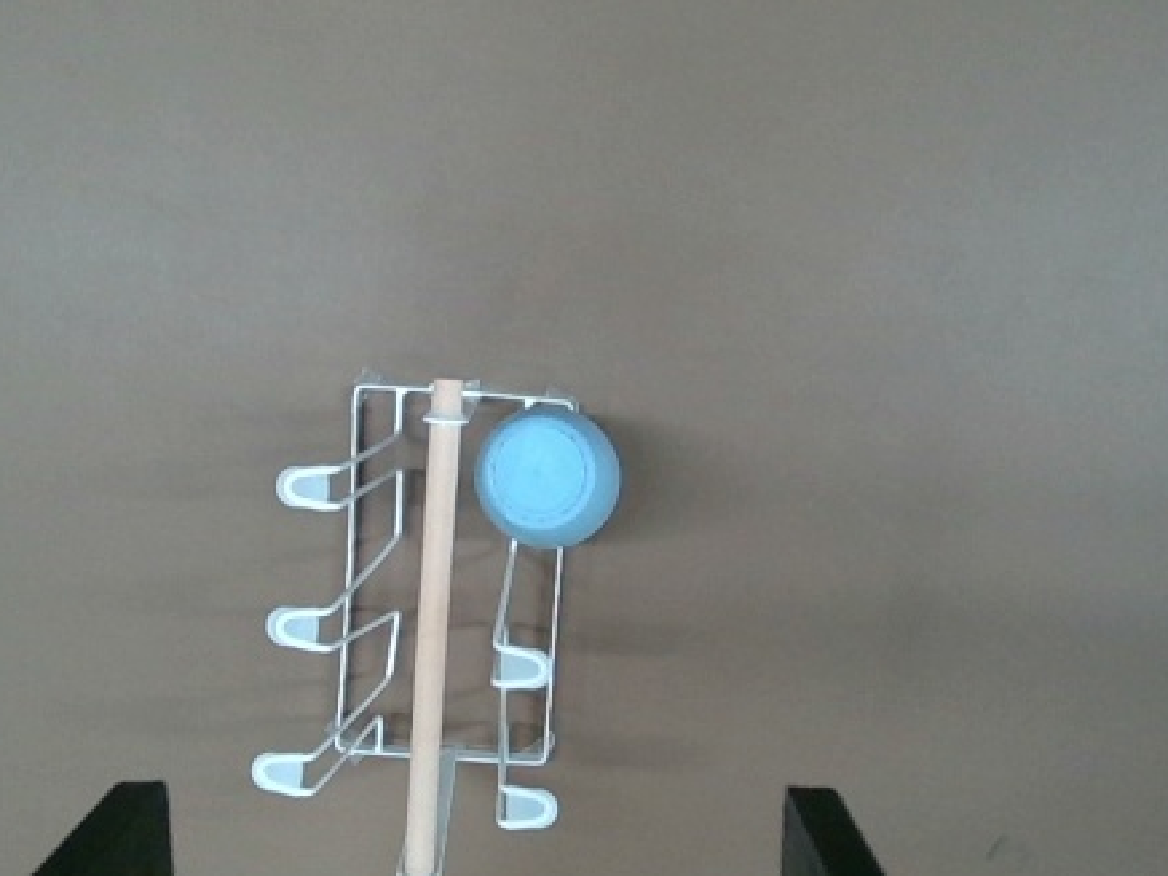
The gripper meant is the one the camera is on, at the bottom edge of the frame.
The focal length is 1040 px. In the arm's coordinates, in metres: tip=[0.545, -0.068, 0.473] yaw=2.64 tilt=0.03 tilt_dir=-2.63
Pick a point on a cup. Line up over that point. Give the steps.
Cup: pixel (547, 475)
Going straight down, the gripper lands at: (515, 507)
Offset right in the picture ≈ 0.017 m
Offset up in the picture ≈ 0.032 m
Picture right, in the arm's axes = (cos(yaw), sin(yaw)) = (cos(2.64), sin(2.64)) = (-0.877, 0.481)
Picture up, in the arm's axes = (-sin(yaw), cos(yaw)) = (-0.481, -0.877)
Move = offset right × picture right + offset up × picture up = 0.017 × (-0.877, 0.481) + 0.032 × (-0.481, -0.877) = (-0.030, -0.020) m
Goal = tip + move = (0.545, -0.068) + (-0.030, -0.020) = (0.515, -0.088) m
Length of the move = √((-0.030)² + (-0.020)²) = 0.036 m
Already lined up (within 0.02 m)? 0.036 ≥ 0.02, so no
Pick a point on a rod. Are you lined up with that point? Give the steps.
Rod: pixel (429, 633)
Going straight down, the gripper lands at: (515, 507)
Offset right in the picture ≈ -0.038 m
Offset up in the picture ≈ -0.038 m
Picture right, in the arm's axes = (cos(yaw), sin(yaw)) = (cos(2.64), sin(2.64)) = (-0.877, 0.481)
Picture up, in the arm's axes = (-sin(yaw), cos(yaw)) = (-0.481, -0.877)
Move = offset right × picture right + offset up × picture up = -0.038 × (-0.877, 0.481) + (-0.038) × (-0.481, -0.877) = (0.052, 0.015) m
Goal = tip + move = (0.545, -0.068) + (0.052, 0.015) = (0.597, -0.053) m
Length of the move = √(0.052² + 0.015²) = 0.054 m
Lined up (within 0.02 m)? 0.054 ≥ 0.02, so no
